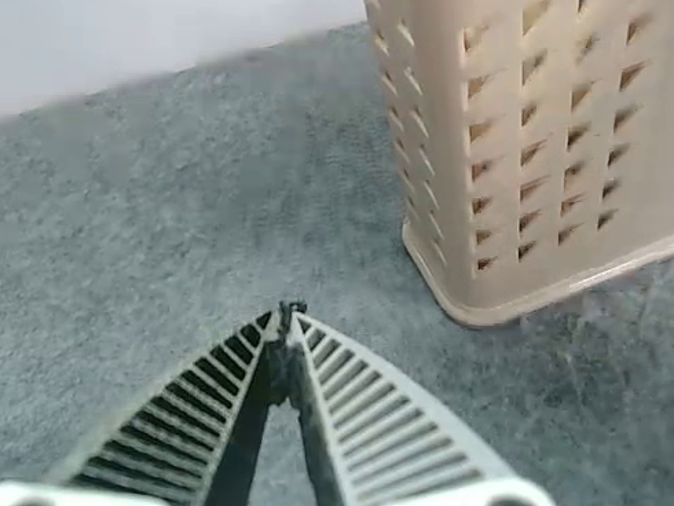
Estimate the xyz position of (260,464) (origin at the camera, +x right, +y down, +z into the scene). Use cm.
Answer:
(-2.8, 7.7, 22.9)

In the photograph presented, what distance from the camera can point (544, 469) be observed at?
20.9cm

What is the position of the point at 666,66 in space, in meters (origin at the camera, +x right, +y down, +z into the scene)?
(0.098, -0.055, 0.188)

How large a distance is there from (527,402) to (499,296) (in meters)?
0.041

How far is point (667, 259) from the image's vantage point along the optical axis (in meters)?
0.254

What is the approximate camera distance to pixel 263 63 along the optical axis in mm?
433

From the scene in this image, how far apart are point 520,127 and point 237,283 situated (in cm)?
15.6

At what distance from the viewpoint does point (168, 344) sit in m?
0.276

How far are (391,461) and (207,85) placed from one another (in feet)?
1.255

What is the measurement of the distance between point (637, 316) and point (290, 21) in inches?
12.39

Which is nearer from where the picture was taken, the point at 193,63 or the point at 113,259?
the point at 113,259

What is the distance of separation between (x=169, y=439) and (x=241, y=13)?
1.306ft

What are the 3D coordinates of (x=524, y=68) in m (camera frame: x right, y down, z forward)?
(0.052, -0.051, 0.173)

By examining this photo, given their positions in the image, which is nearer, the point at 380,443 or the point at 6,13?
the point at 380,443

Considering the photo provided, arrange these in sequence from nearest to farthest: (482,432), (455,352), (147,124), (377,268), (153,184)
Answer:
1. (482,432)
2. (455,352)
3. (377,268)
4. (153,184)
5. (147,124)

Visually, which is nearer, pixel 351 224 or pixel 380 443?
pixel 380 443

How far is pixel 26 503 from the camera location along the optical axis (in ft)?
0.243

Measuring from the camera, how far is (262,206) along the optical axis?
32.8 centimetres

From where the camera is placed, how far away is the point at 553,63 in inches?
6.89

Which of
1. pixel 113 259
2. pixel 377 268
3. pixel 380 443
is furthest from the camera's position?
pixel 113 259

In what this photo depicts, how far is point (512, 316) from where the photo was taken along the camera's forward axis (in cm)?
25.0

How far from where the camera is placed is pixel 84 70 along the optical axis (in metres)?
0.447

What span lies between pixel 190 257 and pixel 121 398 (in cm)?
7.9
